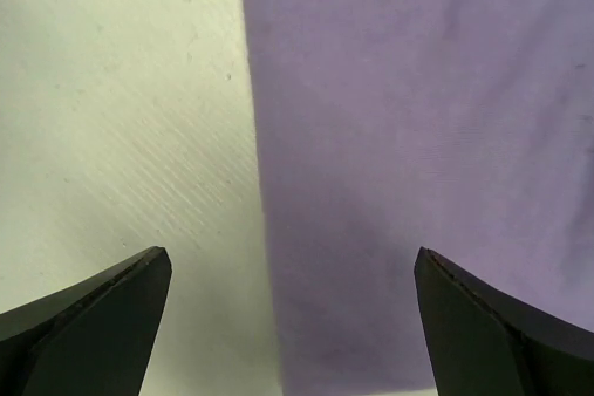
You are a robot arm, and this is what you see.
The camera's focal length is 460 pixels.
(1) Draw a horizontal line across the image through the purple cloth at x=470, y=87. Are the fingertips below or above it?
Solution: Below
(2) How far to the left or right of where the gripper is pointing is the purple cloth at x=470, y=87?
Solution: Right by 0.081 m
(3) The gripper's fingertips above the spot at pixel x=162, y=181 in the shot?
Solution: No
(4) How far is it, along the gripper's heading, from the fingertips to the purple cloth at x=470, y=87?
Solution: Roughly 0.099 m
